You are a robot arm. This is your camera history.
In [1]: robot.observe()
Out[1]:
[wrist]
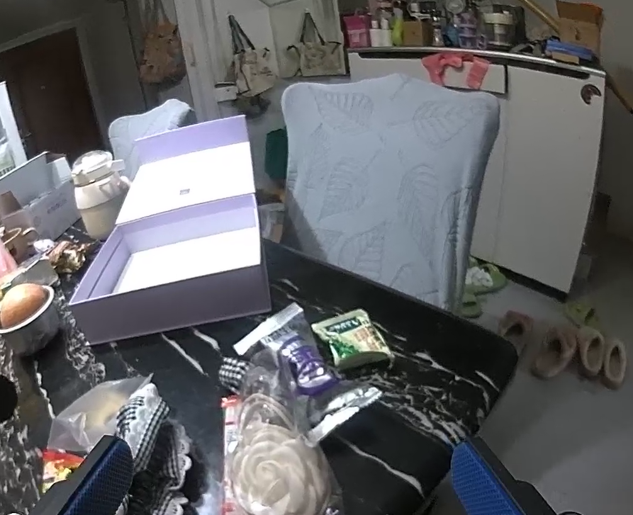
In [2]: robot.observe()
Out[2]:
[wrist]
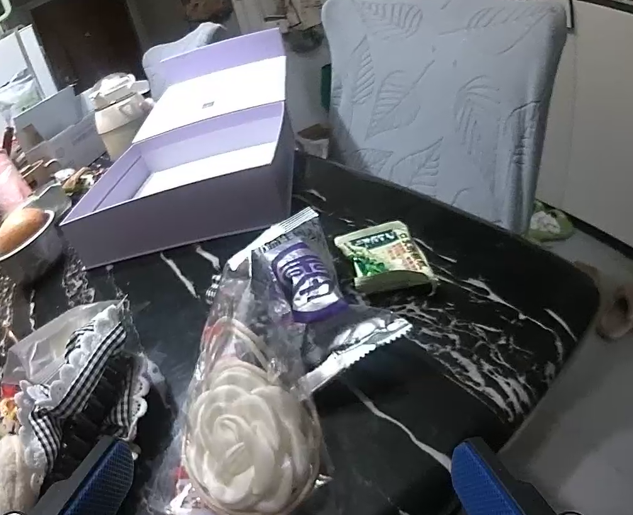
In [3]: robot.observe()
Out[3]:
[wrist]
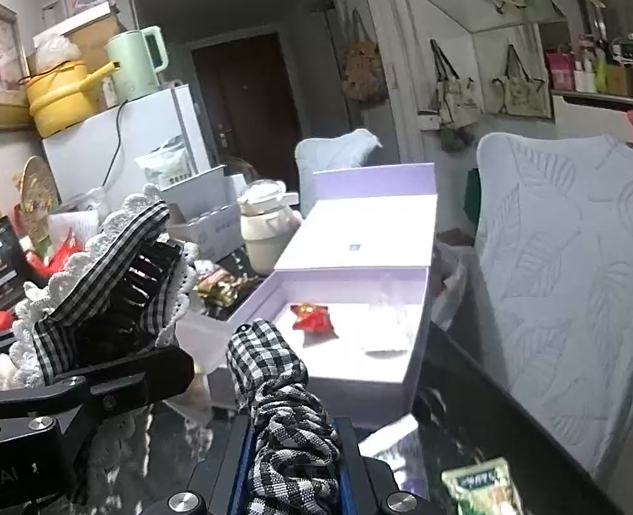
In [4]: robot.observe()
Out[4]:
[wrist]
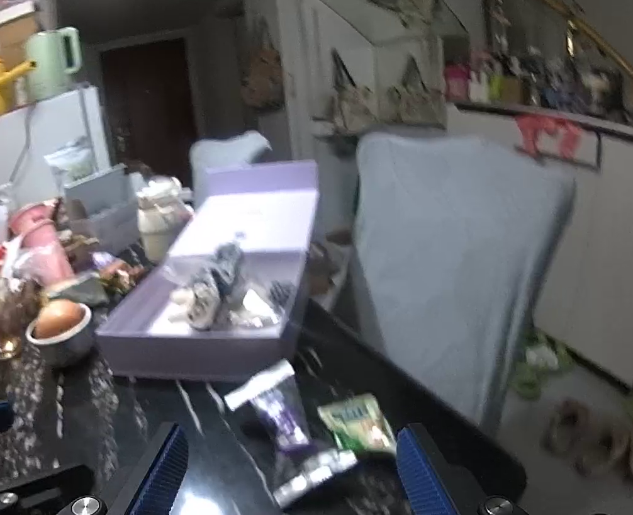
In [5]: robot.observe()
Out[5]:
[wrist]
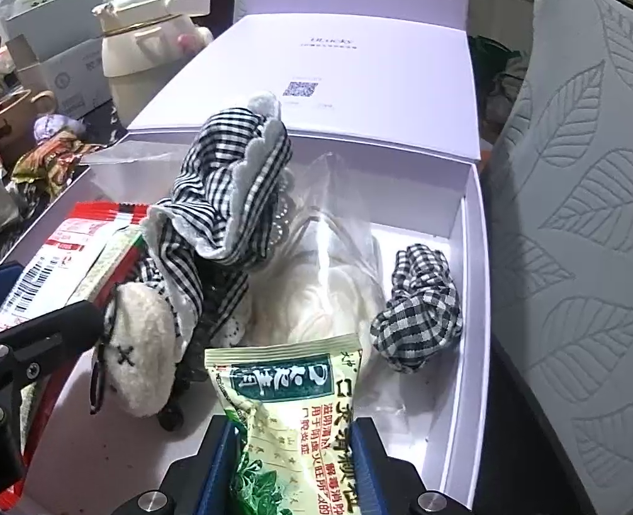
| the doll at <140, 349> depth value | 115 mm |
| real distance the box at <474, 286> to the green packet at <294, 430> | 87 mm |
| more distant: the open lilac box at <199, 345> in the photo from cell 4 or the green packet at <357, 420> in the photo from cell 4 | the open lilac box |
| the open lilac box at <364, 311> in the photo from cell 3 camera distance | 511 mm |
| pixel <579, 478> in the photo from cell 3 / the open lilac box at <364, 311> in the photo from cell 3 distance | 342 mm |
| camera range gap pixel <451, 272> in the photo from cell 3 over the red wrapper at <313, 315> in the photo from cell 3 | 1367 mm |
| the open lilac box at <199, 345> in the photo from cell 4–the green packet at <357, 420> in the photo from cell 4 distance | 175 mm |
